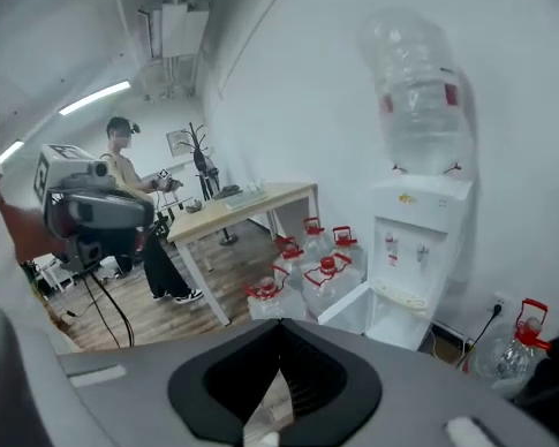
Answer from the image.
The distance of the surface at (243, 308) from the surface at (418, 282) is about 1.20 m.
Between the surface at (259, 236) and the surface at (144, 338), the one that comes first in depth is the surface at (144, 338).
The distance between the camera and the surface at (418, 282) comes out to 0.49 m.
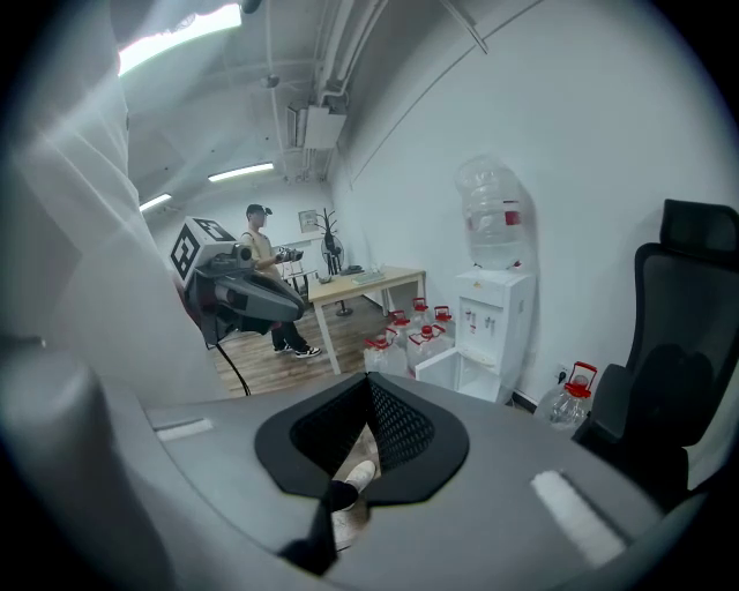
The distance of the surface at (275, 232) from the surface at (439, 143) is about 4.23 m.
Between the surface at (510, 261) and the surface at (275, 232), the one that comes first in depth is the surface at (510, 261).
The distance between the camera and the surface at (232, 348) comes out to 2.17 m.
